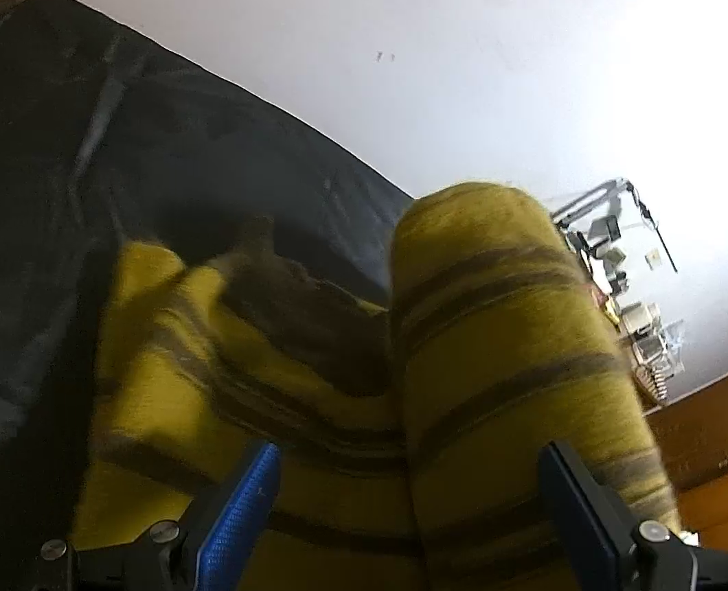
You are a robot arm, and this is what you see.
[request] Is the point at <129, 184> set back farther from the camera than the cluttered shelf at <623, 277>?
[reply] no
[request] Next, the distance between the point at <711, 322> and the point at <129, 184>. Measure in metres.
[reply] about 3.46 m
[request] Determine the distance from the white wall at <485, 38> to the point at <518, 38>. Measure in metres.
[reply] about 0.12 m
[request] The white wall at <485, 38>: more than 0.7 m from the lens or not?
[reply] yes
[request] How far is the point at <711, 322> from me, looking through this camera? Measure in metres.
[reply] about 2.37 m
[request] Please report the distance between the lens and the point at <715, 339>. Measure in metres.
[reply] about 2.55 m
[request] When you look at this photo, can you tell me which of the two, the point at <256, 84> or the point at <577, 386>, is positioned farther away from the camera that took it?
[reply] the point at <256, 84>
[request] Camera-to-point at <588, 410> range? Measure in metres.
[reply] about 0.11 m
